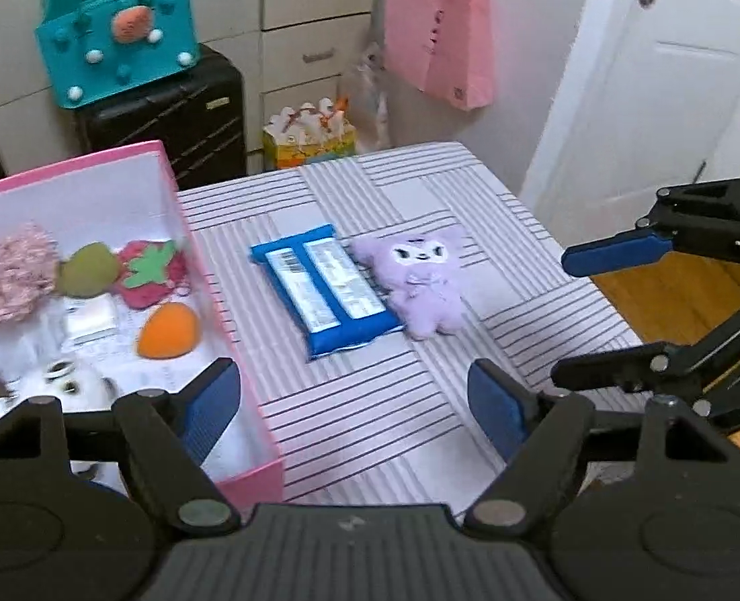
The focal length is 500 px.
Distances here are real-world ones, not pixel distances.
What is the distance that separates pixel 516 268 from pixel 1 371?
18.90 inches

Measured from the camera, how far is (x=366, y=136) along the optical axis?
139.6 cm

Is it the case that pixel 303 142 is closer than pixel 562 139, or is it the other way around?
pixel 562 139

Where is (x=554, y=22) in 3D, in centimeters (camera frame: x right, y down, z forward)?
(35.7, -51.3, 79.3)

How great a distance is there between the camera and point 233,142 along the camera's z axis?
1037mm

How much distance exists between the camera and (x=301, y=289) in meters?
0.408

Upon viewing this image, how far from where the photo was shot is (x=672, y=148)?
1245 millimetres

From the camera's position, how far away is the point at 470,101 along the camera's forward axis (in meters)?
0.992

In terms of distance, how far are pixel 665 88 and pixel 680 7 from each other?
9.18 inches

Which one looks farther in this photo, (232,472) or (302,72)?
(302,72)

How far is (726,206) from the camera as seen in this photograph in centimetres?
20.0

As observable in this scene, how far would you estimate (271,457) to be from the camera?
24.6 cm

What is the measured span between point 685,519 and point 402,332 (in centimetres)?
36.7

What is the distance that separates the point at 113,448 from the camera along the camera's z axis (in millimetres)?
86

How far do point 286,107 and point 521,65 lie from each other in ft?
2.297

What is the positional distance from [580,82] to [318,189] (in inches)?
26.32

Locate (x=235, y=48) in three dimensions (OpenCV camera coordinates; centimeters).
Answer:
(-33.1, -62.0, 109.4)

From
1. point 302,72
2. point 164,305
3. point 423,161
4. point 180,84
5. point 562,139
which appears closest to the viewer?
point 164,305

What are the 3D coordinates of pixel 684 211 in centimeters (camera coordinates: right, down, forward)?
(16.5, -4.2, 22.1)

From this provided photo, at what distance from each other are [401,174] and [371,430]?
31.1cm

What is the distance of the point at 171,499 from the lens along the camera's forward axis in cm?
6.3

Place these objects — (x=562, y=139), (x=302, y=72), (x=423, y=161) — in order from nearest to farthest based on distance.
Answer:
(x=423, y=161), (x=562, y=139), (x=302, y=72)

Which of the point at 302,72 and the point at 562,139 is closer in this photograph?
the point at 562,139
